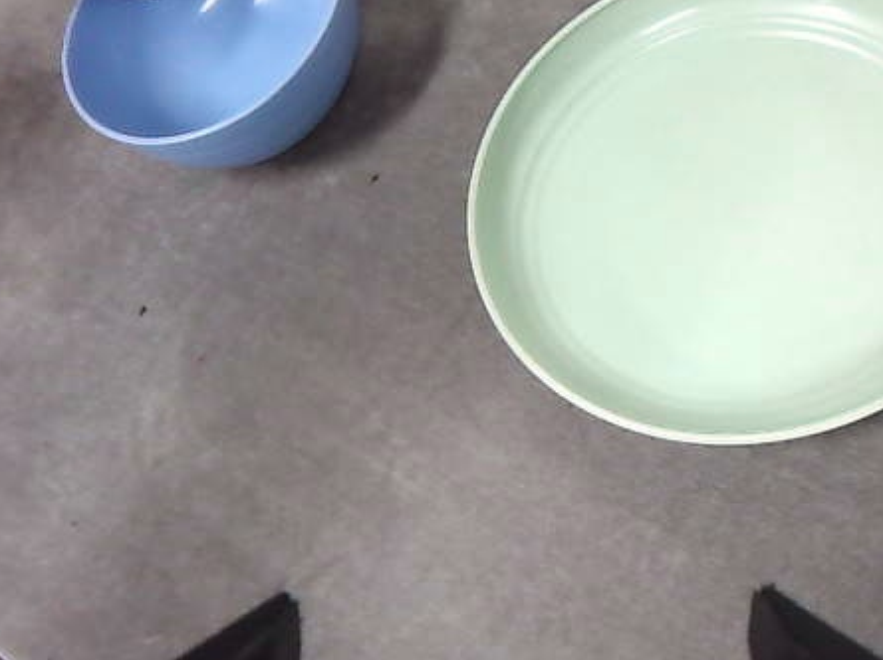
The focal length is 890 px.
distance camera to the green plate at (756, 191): 0.342 m.
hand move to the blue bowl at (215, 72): Left: 0.148 m / up: 0.065 m / forward: 0.357 m.
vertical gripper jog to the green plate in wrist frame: Up: 0.025 m.
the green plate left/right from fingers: Right: 0.088 m.
